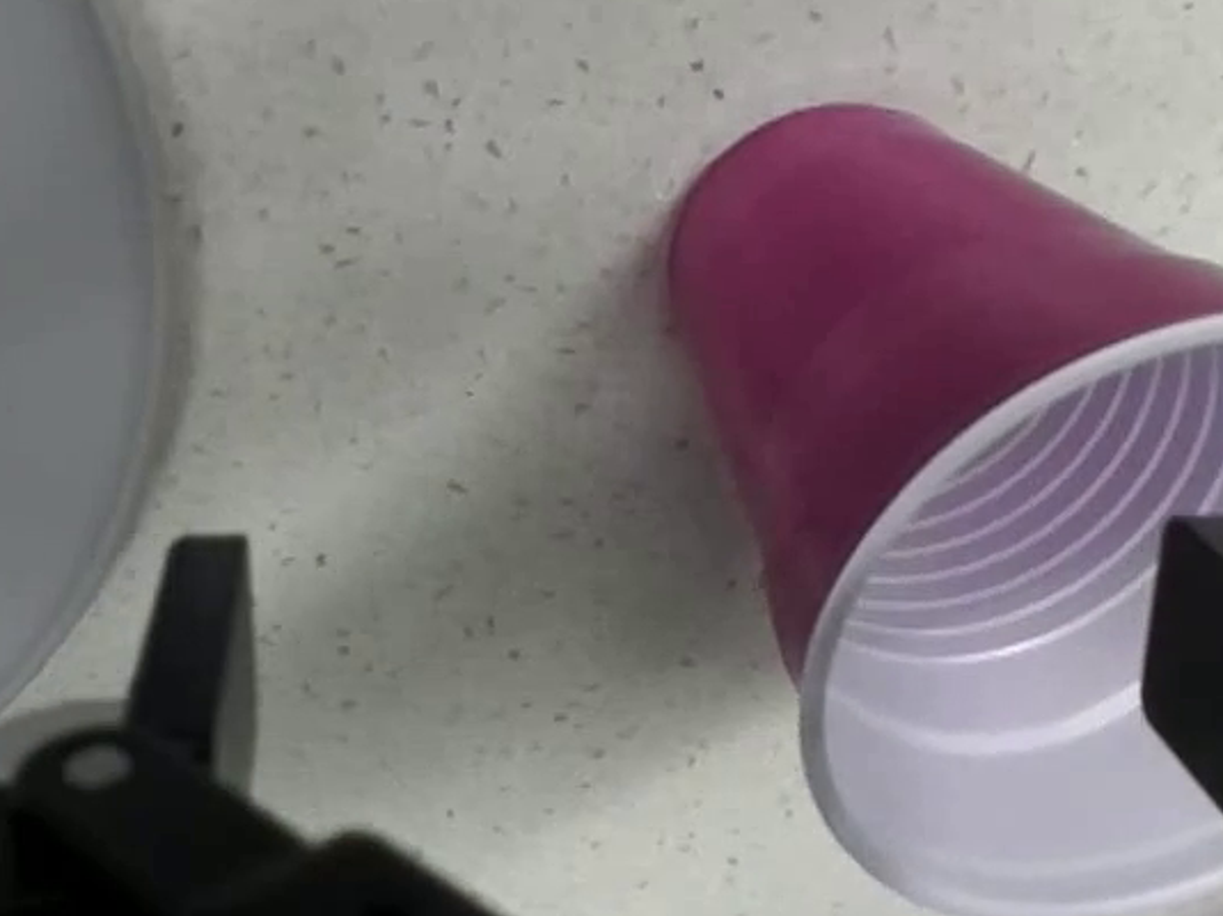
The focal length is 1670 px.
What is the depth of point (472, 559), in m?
0.33
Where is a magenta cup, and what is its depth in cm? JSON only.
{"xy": [1008, 385], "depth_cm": 18.7}
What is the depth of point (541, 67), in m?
0.28
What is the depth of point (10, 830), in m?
0.11
